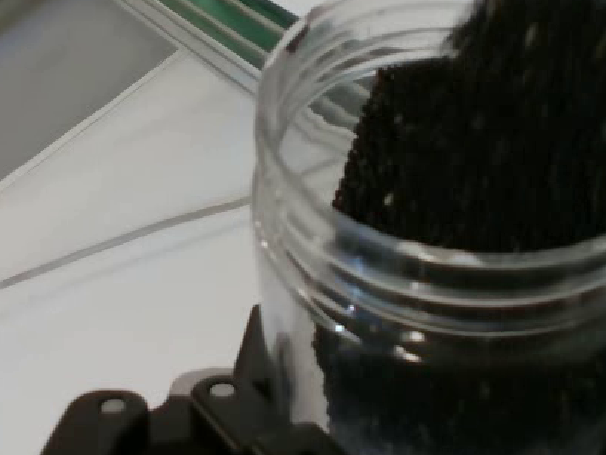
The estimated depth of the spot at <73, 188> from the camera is 87.3 centimetres.
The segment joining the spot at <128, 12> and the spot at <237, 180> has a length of 32.2 centimetres.
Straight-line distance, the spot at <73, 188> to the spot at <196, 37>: 19.3 centimetres.
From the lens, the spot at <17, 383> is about 74.7 centimetres away.
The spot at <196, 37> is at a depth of 87.7 centimetres.
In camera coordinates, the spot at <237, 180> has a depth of 81.9 centimetres.
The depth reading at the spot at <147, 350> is 73.4 centimetres.
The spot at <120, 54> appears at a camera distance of 98.1 centimetres.
